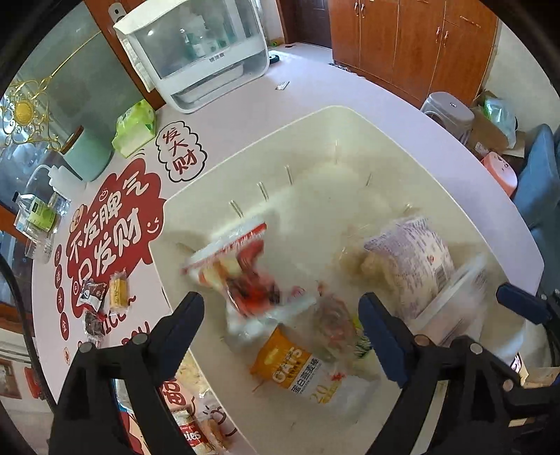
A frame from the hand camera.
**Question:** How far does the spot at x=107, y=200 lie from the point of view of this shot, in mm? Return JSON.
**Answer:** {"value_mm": 346}

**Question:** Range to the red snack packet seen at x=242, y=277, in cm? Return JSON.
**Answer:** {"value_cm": 17.3}

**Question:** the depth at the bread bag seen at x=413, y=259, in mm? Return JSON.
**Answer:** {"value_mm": 139}

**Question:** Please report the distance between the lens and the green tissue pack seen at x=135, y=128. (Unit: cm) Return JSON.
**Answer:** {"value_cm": 34.4}

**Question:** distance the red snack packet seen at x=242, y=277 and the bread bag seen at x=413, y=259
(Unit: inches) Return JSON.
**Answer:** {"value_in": 5.4}

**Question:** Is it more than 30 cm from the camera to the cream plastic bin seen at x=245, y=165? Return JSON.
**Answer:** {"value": false}

